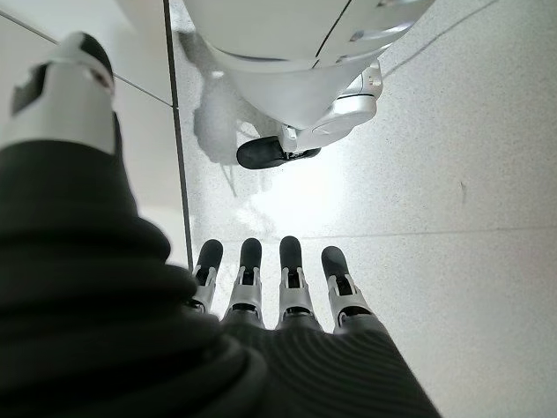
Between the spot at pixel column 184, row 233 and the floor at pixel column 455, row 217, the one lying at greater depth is the floor at pixel column 455, row 217.
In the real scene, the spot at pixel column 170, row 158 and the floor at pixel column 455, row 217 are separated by 61.1 cm, point to point.
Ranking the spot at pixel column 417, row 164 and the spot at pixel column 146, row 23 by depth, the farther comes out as the spot at pixel column 417, row 164.
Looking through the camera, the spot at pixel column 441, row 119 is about 60.7 cm away.
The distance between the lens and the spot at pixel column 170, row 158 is 47.7 cm.
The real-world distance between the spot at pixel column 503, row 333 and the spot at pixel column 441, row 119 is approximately 51.7 cm.
